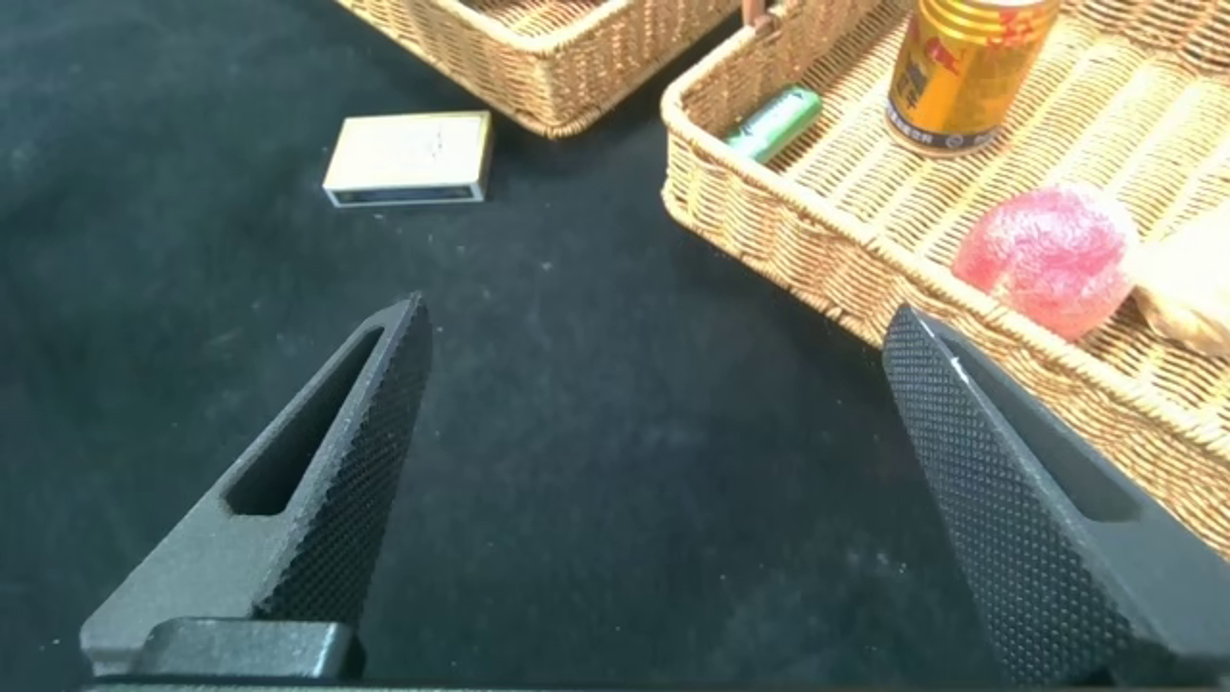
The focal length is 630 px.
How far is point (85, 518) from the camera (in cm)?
30.1
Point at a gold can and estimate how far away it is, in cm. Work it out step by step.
Pixel: (971, 45)
Edge pixels: (905, 33), (1017, 88)
Size in the image = √((1017 − 905)² + (88 − 33)²) = 125 px
Physical size ≈ 6.5 cm
Depth = focal length × physical size ÷ size in the image = 630 × 6.5 ÷ 125 = 32.8 cm
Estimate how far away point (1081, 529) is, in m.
0.078
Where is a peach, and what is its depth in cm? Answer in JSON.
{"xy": [1048, 248], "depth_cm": 25.4}
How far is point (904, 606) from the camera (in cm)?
25.5
